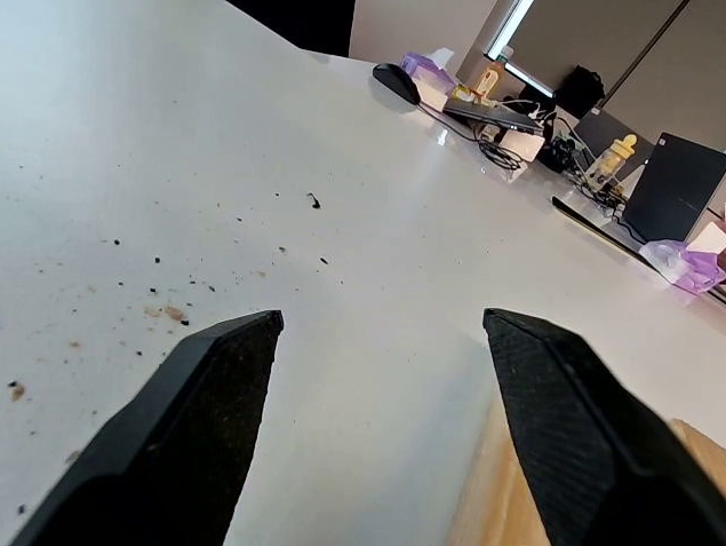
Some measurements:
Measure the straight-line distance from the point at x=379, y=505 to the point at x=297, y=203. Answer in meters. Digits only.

0.157

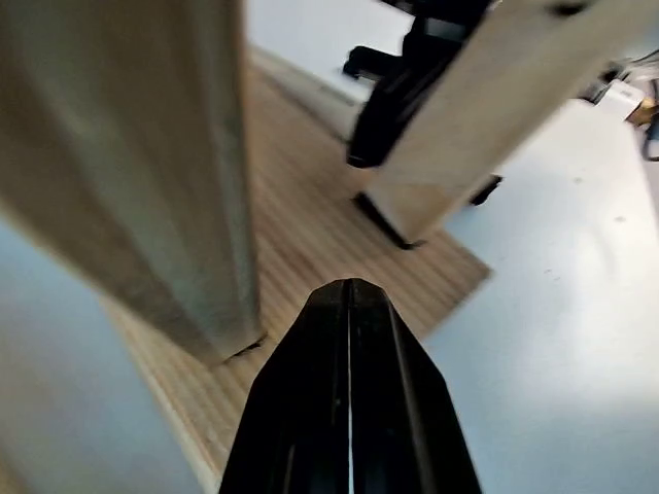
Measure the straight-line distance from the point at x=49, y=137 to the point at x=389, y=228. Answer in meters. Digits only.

0.146

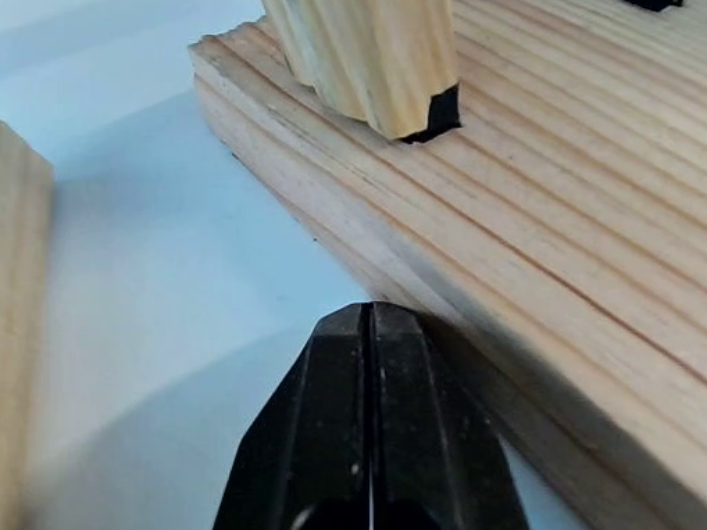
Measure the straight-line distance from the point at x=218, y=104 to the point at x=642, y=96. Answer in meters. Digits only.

0.110

